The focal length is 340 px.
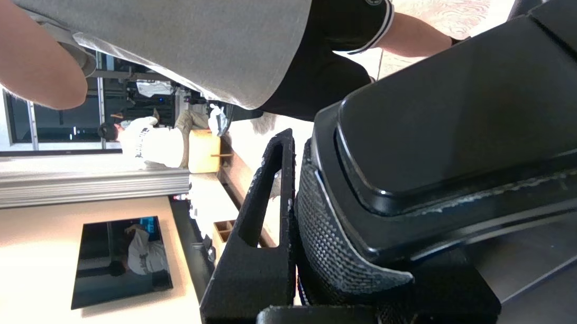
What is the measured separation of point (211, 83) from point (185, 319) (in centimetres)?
232.0

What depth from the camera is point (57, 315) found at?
7.618ft

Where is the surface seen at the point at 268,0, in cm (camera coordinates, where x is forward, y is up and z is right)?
(64.6, 31.1, -4.0)

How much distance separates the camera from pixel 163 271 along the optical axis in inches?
113.86

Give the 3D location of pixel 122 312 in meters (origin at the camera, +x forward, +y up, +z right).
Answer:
(2.473, -1.084, -1.201)

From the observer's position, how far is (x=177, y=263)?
3.007 meters

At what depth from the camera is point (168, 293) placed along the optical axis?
8.864ft

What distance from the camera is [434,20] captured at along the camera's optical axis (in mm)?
1423

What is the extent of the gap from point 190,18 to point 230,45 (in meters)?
0.085

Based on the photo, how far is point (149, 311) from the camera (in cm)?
252.8

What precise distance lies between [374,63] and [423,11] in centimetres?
34.4

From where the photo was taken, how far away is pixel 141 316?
247.2 cm

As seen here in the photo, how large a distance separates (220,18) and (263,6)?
0.086 m

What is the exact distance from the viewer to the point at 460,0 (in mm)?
1303

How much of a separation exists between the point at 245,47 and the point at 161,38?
154 mm

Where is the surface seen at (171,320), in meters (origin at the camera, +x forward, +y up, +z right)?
(2.496, -1.146, -0.854)

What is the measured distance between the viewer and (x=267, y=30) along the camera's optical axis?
2.171 ft
